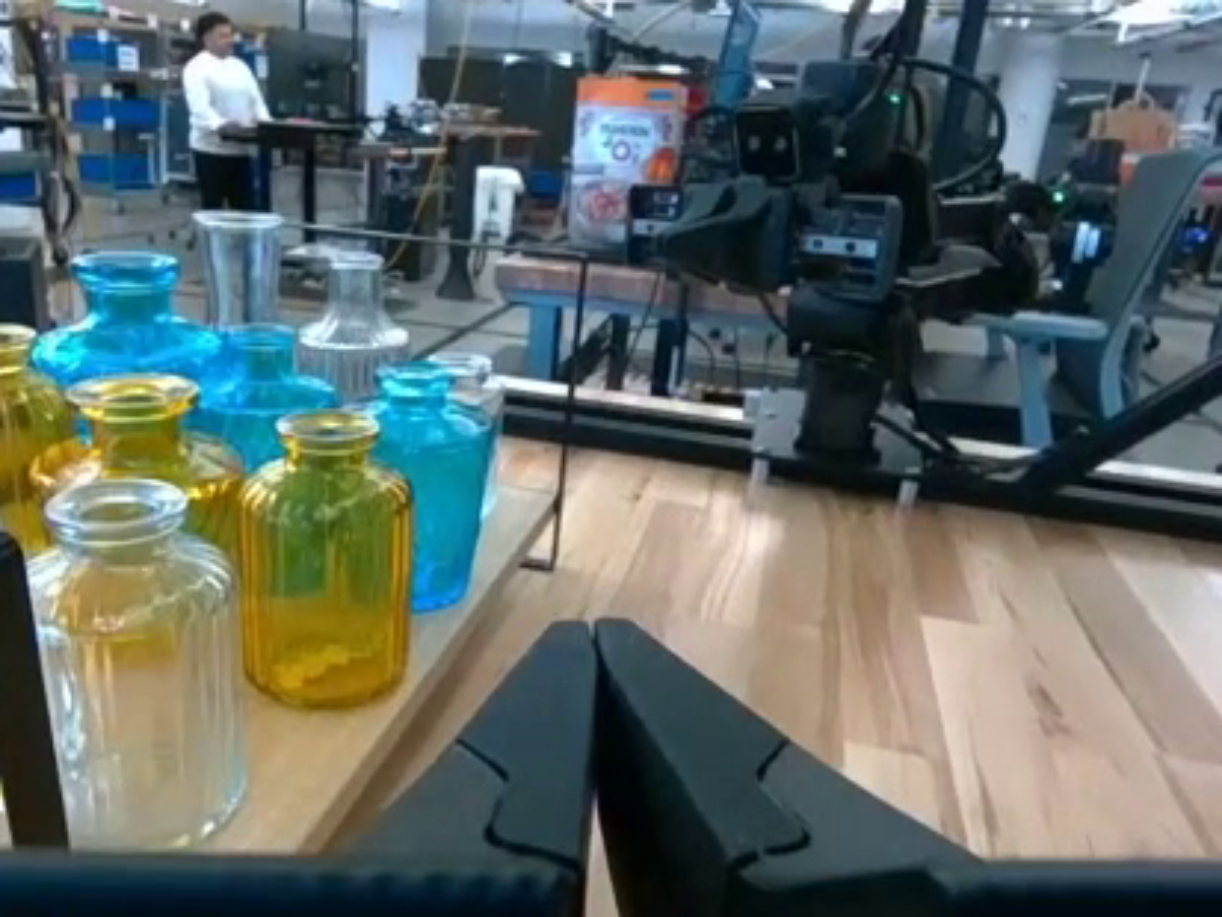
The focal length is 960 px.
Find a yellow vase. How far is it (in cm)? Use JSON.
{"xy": [323, 504], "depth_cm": 31.8}
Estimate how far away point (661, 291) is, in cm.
178.0
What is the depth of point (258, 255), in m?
0.515
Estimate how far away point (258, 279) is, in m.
0.517
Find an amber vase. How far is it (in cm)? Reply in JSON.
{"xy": [134, 406], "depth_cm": 32.5}
